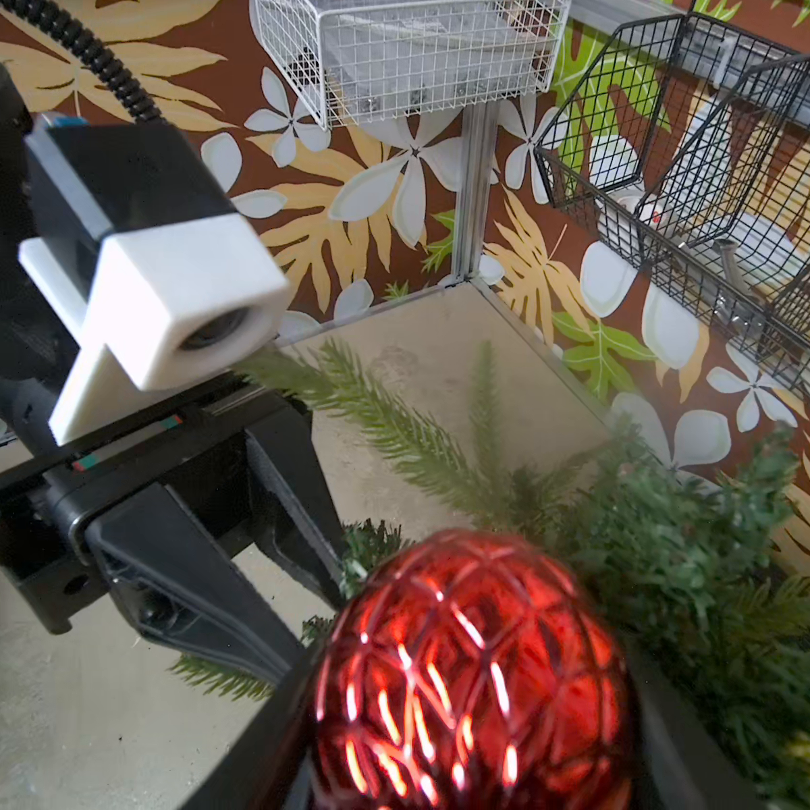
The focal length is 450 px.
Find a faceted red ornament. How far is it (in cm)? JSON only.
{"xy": [476, 693], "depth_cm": 6.1}
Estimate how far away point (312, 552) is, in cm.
17.7
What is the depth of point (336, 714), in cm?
6.6
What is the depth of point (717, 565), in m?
0.103
